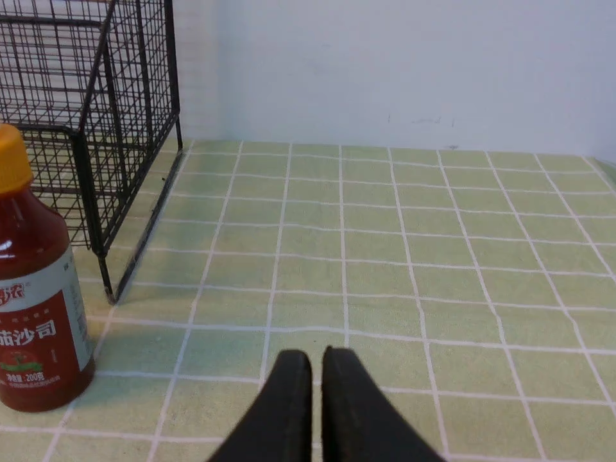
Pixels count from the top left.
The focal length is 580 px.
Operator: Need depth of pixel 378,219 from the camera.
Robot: 0.469 m
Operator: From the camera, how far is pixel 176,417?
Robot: 0.299 m
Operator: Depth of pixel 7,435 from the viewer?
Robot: 0.286 m
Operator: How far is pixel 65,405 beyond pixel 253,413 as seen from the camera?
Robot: 0.214 m
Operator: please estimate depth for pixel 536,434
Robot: 0.301 m
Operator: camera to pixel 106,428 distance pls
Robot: 0.292 m
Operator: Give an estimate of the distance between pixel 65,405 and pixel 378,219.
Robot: 0.267 m
